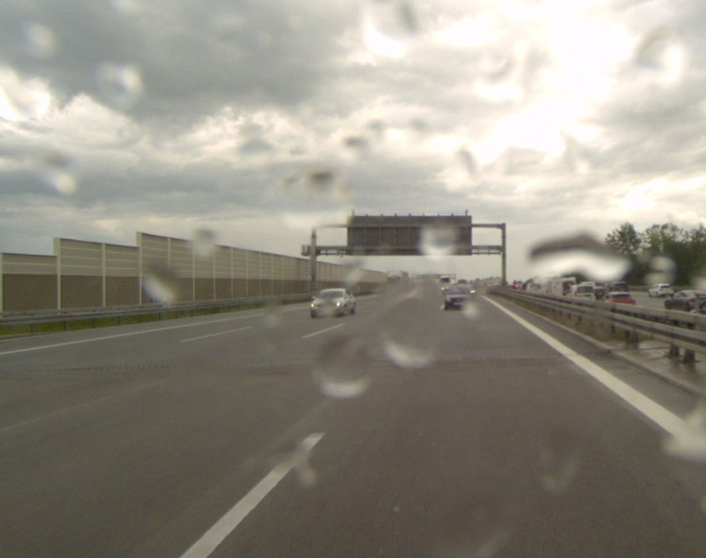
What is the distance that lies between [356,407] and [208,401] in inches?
98.1

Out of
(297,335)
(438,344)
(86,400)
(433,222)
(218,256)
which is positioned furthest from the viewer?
(433,222)

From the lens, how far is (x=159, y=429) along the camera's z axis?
25.4 feet

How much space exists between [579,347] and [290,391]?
7118mm

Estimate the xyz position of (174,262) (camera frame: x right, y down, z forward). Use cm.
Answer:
(-1280, -125, 4785)

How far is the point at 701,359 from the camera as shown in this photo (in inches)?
297

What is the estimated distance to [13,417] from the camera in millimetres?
9080

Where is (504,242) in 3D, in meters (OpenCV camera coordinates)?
(21.22, -5.00, 77.00)

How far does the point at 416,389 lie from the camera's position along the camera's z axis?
29.7 feet

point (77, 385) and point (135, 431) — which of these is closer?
point (135, 431)

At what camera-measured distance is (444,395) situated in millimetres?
8462

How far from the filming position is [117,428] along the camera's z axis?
794cm

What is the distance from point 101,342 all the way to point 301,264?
61004 mm

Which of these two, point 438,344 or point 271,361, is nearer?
point 271,361

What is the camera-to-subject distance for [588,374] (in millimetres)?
9317

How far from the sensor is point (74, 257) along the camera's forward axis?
3681cm

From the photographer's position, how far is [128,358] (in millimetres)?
16199

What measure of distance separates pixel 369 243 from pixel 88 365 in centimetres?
6667

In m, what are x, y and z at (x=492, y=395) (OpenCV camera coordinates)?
(2.08, 1.69, 8.19)

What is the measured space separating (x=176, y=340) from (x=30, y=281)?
16.1 metres

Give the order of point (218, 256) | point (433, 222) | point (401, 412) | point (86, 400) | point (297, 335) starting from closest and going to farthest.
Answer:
1. point (401, 412)
2. point (86, 400)
3. point (297, 335)
4. point (218, 256)
5. point (433, 222)

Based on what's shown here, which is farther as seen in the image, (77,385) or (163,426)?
(77,385)

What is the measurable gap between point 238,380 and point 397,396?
12.4 feet
